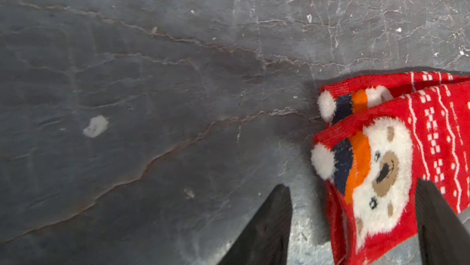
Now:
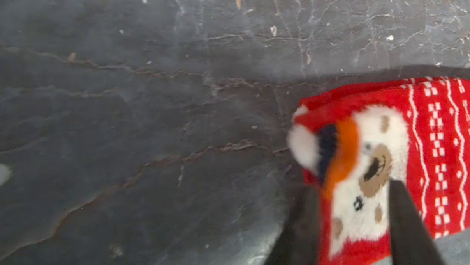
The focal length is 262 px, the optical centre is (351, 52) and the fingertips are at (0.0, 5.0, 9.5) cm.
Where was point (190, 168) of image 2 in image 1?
[246, 128]
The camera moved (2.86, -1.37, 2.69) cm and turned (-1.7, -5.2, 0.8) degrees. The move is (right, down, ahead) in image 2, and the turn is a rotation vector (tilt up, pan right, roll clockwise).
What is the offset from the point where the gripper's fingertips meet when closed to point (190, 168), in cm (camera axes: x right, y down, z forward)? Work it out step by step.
Same point in image 1: (246, 128)
Lens distortion: small
Corrected for the turn = (246, 128) rotated by (1.7, 5.2, -0.8) degrees = (274, 119)
Disparity in x = 274 - 190 = 84 px
Pixels from centre = 274 - 351 = -77 px
Depth = (focal length * move right - pixels from centre * move ahead) / disparity = (262 * 2.86 - (-77) * 2.69) / 84 = (749.32 - (-207.13)) / 84 = 956.45 / 84 = 11.4 cm
Right of the camera: about -7.0 cm
Down from the camera: about 4.7 cm
Offset = (right, down, depth) - fingertips = (-7.0, 4.7, 11.4) - (0.0, 5.0, 9.5) = (-7.0, -0.3, 1.9) cm
Between the fingers? no
